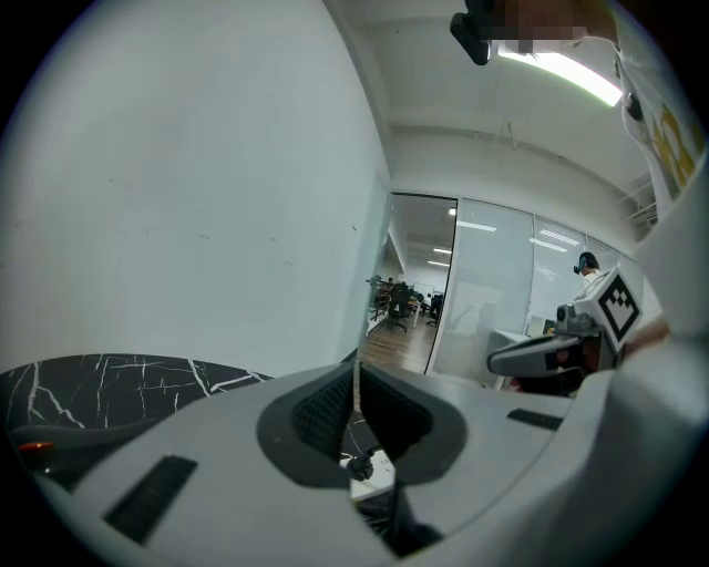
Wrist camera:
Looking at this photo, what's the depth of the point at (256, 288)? Around 57.4 cm.
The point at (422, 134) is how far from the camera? Around 178.5 cm.
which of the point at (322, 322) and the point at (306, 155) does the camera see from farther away The point at (322, 322).
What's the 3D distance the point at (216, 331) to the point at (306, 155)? Around 78.9 cm.
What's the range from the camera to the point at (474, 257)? Around 171.3 cm.
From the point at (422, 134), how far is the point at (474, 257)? Around 185.6 cm.
